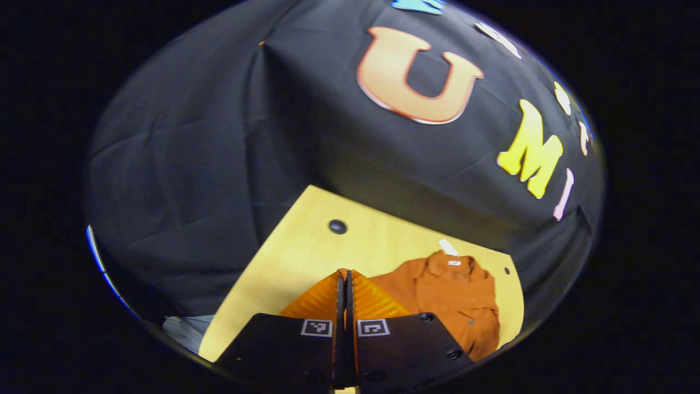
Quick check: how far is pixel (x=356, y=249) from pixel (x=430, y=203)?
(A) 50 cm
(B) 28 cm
(B)
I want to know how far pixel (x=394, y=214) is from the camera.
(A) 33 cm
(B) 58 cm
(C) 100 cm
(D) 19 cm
(B)
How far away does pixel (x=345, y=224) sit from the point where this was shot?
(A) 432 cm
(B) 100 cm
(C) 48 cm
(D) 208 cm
(C)
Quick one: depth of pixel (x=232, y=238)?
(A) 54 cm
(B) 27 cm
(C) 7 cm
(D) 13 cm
(A)
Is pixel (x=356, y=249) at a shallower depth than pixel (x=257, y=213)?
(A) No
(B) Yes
(B)
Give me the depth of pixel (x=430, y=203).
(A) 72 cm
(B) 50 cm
(B)
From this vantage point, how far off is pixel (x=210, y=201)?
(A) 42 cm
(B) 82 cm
(A)
